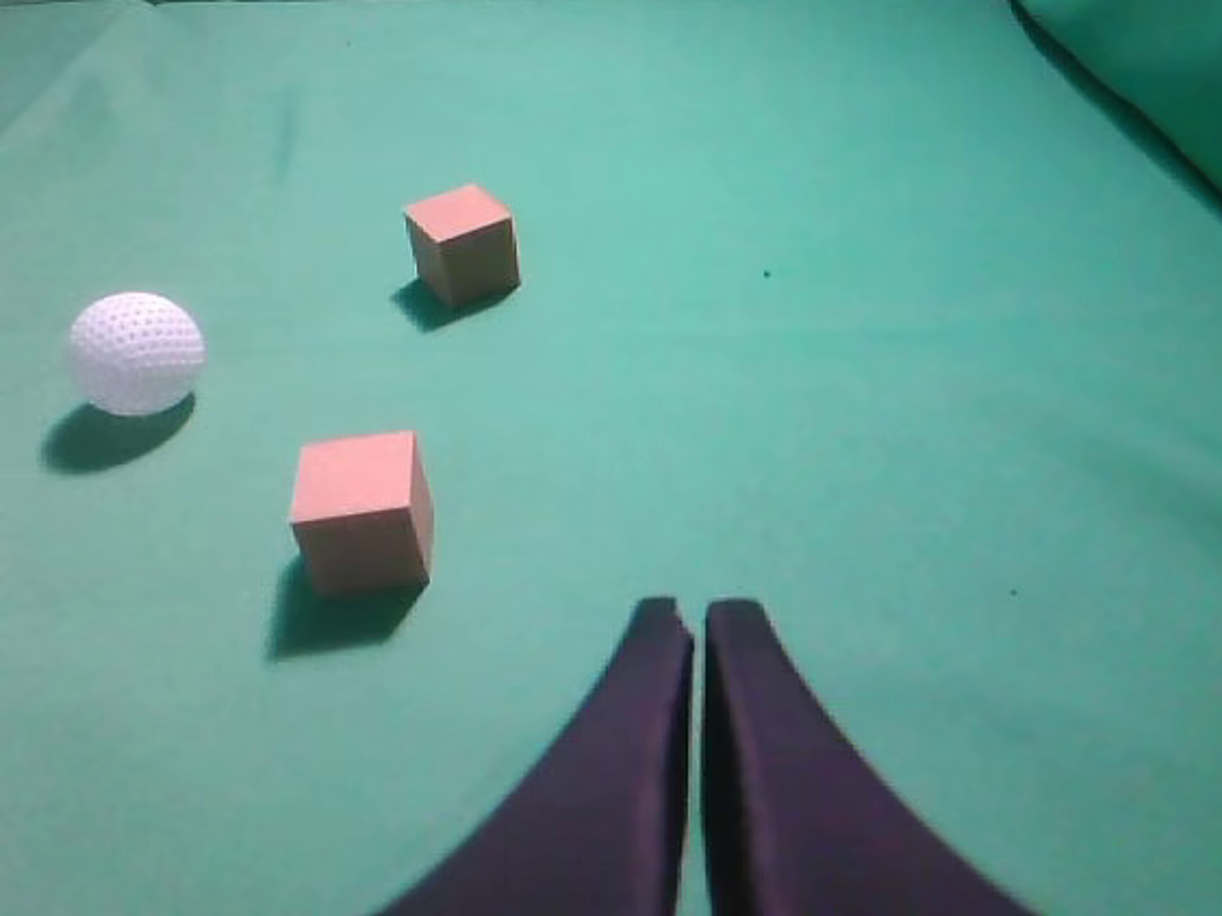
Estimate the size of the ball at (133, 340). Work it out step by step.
Real size: about 3.7 cm
Edge pixels: (121, 292), (152, 414)
Size in pixels = sqrt((152 - 121)^2 + (414 - 292)^2) = 126 px
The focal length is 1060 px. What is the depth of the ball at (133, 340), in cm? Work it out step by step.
Depth = focal length * real size / size in pixels = 1060 * 3.7 / 126 = 31.1 cm
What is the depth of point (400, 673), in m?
0.254
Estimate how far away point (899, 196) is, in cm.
41.0
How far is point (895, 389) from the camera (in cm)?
32.3
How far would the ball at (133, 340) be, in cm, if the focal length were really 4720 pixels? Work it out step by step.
Depth = focal length * real size / size in pixels = 4720 * 3.7 / 126 = 138.6 cm
